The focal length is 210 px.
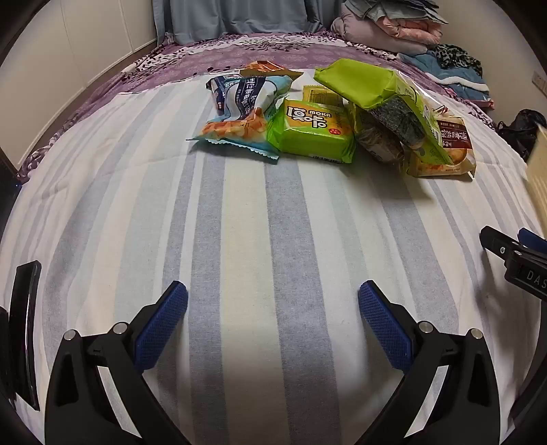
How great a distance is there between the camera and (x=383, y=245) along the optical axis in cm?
12.3

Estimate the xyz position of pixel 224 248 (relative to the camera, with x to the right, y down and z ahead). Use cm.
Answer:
(-2.9, 1.5, 12.6)

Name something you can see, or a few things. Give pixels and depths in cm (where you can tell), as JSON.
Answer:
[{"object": "blue-and-white bag", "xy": [239, 109], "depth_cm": 17.4}, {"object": "striped bedsheet", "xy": [239, 223], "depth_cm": 13.5}, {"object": "tan-and-brown biscuit bag", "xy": [448, 147]}, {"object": "tall green seaweed bag", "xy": [382, 102], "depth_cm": 10.1}, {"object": "green MOKA pack", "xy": [313, 131], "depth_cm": 14.9}]

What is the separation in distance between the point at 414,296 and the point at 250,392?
109 millimetres

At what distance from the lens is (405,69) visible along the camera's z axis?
619 mm

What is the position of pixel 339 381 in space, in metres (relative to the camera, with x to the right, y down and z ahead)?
(0.035, 0.081, 0.083)

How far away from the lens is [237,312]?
0.11 metres

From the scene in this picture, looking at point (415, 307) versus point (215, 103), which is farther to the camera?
point (215, 103)

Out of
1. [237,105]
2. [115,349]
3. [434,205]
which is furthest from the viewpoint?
[237,105]

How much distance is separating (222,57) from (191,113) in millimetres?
630

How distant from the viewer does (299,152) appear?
0.16 m

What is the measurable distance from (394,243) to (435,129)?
0.332 ft

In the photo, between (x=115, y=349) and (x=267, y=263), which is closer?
(x=115, y=349)

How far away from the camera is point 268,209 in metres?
0.14

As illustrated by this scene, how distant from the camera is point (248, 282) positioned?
0.377 feet

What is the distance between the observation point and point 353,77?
0.421 feet

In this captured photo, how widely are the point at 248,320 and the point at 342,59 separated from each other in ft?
0.74

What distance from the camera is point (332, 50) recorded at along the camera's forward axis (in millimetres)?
674
